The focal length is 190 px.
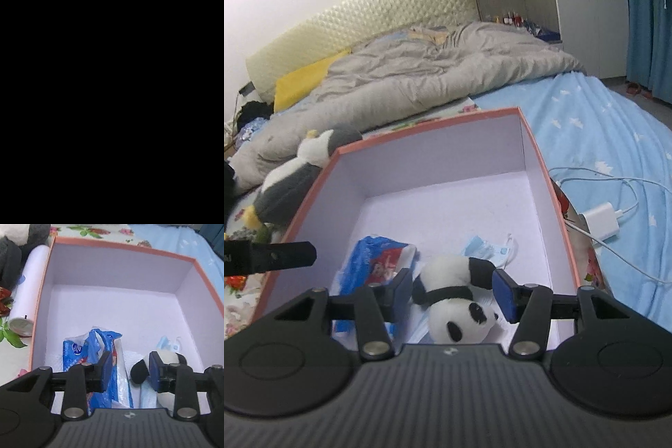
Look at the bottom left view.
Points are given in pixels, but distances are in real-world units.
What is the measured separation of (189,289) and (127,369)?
236 millimetres

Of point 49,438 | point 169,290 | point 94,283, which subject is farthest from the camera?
point 169,290

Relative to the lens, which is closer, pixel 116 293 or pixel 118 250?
pixel 118 250

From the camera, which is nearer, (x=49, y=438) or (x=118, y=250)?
(x=49, y=438)

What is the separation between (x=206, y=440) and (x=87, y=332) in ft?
1.039

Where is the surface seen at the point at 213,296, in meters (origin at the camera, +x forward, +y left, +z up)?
(0.327, -0.195, 0.073)

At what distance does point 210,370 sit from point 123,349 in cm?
26.3

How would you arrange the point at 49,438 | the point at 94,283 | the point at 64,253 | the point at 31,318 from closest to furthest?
1. the point at 49,438
2. the point at 31,318
3. the point at 64,253
4. the point at 94,283

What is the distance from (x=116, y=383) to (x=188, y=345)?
193 millimetres

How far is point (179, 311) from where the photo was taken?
0.436 m

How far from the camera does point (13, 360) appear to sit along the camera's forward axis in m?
0.295

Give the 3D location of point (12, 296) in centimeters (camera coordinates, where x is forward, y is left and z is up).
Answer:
(35.4, 20.7, 7.5)

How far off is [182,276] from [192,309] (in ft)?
0.272

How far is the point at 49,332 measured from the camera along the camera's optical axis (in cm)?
33.3

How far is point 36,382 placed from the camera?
8.5 cm

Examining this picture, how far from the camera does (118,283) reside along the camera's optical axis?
1.368 ft

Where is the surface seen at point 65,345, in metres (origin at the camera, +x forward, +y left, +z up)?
(0.312, 0.077, -0.016)

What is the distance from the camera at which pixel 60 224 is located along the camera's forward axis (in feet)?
1.625

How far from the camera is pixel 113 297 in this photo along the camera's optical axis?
41.3cm

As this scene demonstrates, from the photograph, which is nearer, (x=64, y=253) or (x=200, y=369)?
(x=64, y=253)

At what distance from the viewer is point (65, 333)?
13.47 inches

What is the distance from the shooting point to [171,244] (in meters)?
0.602

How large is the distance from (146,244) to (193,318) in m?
0.307
